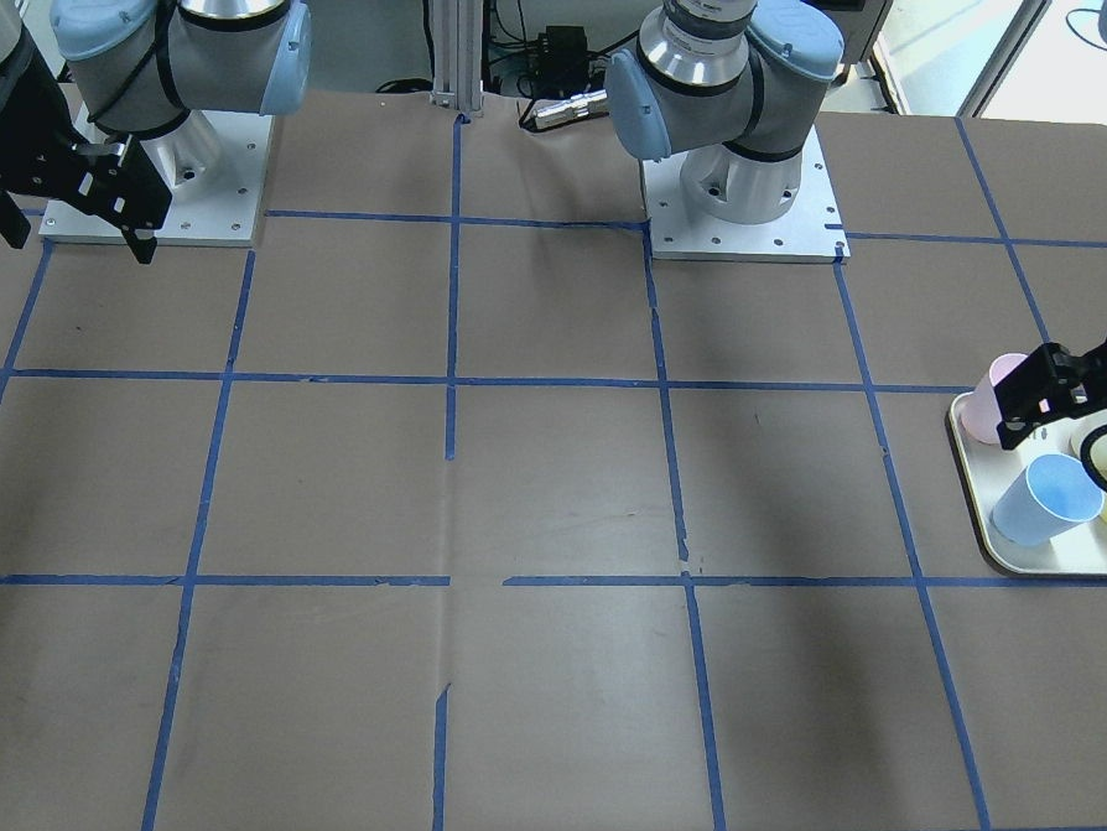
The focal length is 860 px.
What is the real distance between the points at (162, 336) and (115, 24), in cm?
32.2
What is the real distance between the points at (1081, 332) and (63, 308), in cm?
121.0
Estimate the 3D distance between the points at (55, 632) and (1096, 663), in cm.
99.8
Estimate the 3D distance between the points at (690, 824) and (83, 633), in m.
0.582
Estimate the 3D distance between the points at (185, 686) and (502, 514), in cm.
34.2
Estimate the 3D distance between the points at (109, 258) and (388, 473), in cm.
45.6
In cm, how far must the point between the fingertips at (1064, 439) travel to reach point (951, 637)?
28.3
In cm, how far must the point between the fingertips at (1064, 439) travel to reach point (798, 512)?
30.5
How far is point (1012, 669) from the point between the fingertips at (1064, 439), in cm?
30.7
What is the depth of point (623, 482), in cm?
91.4
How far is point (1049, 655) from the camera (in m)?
0.845
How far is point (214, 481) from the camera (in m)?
0.898
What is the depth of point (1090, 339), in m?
1.044
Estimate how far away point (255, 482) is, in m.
0.900
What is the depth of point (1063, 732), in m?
0.805
